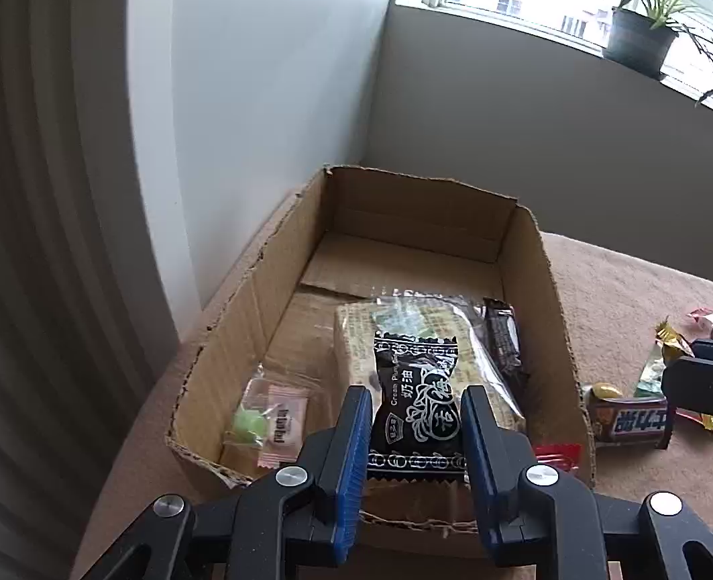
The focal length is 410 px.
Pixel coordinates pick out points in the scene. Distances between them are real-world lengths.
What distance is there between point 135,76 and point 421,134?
688 millimetres

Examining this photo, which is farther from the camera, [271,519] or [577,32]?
[577,32]

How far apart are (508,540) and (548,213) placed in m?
0.849

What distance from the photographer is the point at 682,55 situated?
100.7 cm

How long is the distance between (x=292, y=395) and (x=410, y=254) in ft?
0.543

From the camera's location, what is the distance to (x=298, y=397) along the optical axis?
21.5cm

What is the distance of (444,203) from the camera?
319 mm

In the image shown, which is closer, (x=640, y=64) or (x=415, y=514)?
(x=415, y=514)

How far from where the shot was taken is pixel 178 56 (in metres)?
0.178

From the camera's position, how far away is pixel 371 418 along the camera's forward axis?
0.381 ft

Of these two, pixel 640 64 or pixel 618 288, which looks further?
pixel 640 64

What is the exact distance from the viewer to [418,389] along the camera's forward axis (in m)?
0.114

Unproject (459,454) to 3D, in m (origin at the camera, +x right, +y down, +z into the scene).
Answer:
(0.027, 0.044, 0.102)

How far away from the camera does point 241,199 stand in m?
0.315

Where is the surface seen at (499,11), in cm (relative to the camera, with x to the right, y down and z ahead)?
(46.8, -99.5, 115.8)

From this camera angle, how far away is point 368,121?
2.481ft

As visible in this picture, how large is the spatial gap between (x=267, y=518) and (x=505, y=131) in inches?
31.26

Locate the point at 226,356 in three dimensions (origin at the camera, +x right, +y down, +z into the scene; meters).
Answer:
(-0.062, 0.031, 0.188)

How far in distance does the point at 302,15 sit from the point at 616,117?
64.0 centimetres

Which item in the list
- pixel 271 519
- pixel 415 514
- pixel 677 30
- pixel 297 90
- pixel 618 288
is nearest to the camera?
pixel 271 519

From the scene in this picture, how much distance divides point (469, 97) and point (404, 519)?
726mm

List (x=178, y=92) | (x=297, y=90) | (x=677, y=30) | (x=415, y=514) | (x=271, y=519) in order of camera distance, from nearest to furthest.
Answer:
(x=271, y=519) < (x=415, y=514) < (x=178, y=92) < (x=297, y=90) < (x=677, y=30)

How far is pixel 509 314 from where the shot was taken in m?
0.238
